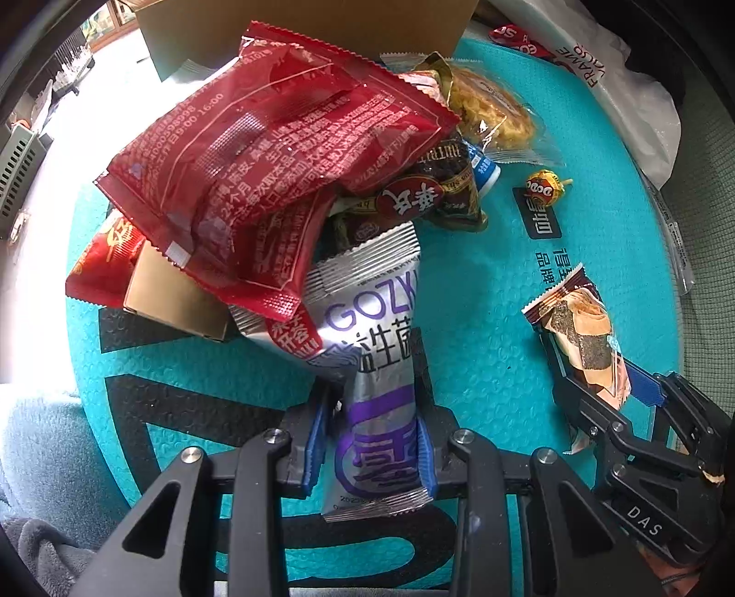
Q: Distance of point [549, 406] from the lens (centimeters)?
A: 13.8 cm
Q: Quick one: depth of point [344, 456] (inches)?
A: 3.4 in
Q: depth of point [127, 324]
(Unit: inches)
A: 4.2 in
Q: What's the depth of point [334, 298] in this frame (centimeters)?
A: 7.7 cm
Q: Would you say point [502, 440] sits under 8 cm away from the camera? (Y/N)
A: N
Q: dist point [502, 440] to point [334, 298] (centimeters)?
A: 12.3 cm
